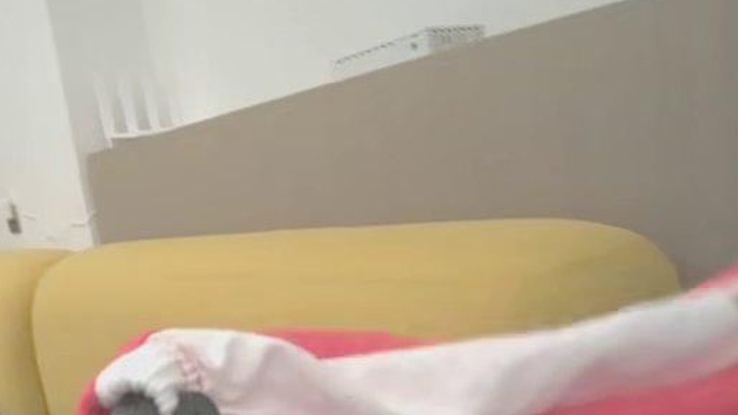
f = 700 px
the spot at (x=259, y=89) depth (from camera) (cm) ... 164
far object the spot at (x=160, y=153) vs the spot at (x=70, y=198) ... spot at (x=70, y=198)
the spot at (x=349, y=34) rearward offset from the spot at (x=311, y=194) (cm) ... 25
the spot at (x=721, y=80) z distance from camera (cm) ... 83
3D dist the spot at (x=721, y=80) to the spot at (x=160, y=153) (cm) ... 100
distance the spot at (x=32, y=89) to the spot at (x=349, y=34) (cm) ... 89
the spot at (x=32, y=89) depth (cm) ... 179
